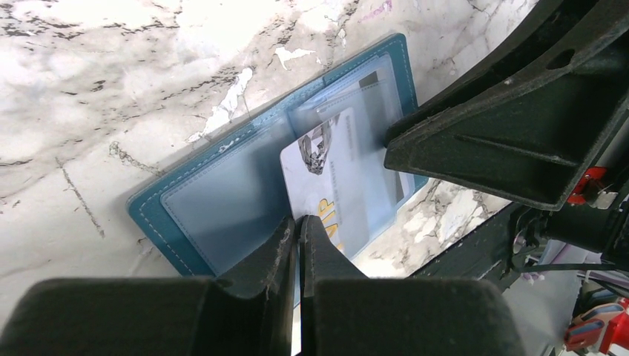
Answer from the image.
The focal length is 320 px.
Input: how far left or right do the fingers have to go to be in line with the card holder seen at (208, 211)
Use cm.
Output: 3.8 centimetres to the left to line up with the card holder seen at (208, 211).
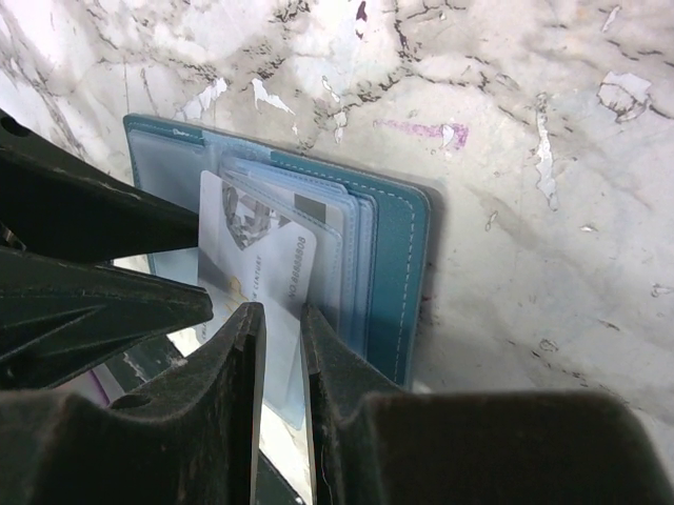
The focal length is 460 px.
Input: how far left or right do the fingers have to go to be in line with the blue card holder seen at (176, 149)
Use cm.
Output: 4.5 centimetres to the left to line up with the blue card holder seen at (176, 149).
